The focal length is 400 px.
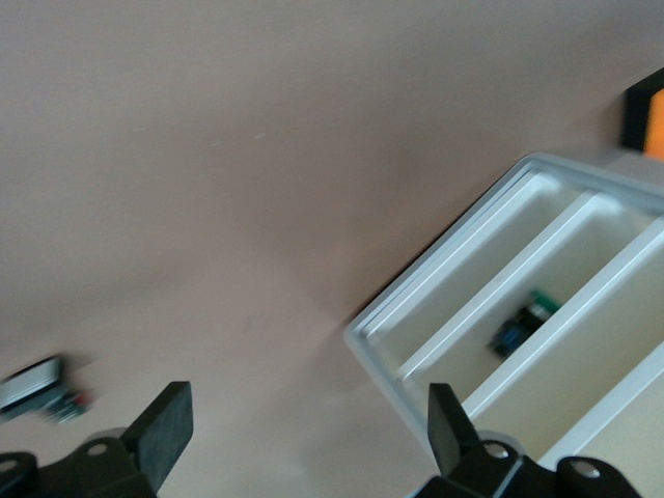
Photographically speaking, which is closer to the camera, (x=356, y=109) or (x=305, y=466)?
(x=356, y=109)

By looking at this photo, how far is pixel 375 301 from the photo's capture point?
1.440 feet

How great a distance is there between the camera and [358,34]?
30.7cm

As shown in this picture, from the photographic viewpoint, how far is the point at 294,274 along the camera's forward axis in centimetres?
39.0

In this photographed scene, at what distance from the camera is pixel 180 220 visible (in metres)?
0.320

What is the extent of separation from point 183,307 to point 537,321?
33.9cm

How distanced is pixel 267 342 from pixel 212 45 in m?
0.277

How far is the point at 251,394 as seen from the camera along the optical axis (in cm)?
44.4

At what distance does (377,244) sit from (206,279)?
0.558 feet

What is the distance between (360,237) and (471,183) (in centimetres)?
13.7

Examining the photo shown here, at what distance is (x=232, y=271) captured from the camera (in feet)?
1.184

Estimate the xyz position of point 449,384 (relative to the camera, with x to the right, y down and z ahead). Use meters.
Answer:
(0.113, 0.129, 0.396)

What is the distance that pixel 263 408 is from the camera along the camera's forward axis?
461mm

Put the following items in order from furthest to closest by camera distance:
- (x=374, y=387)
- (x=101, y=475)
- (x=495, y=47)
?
1. (x=374, y=387)
2. (x=495, y=47)
3. (x=101, y=475)

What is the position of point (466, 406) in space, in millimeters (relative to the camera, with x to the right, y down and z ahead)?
(106, 123, 322)

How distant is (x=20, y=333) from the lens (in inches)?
12.27

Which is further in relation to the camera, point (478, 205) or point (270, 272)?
point (478, 205)

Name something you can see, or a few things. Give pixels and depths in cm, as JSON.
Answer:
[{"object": "white cabinet", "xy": [415, 389], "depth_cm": 36.8}, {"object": "green-capped button", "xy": [524, 323], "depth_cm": 40.6}]
